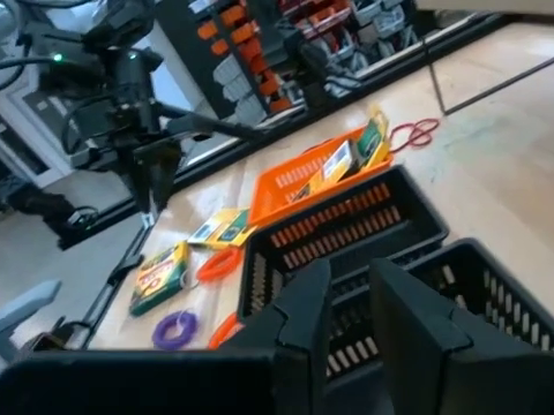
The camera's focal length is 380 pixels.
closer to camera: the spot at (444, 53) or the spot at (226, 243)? the spot at (226, 243)
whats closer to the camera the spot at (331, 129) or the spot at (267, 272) the spot at (267, 272)
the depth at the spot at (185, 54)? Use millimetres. around 3353 mm
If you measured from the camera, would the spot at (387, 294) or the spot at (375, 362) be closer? the spot at (387, 294)
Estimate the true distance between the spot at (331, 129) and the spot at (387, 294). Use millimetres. around 592 mm
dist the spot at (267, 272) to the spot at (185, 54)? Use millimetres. around 3413 mm
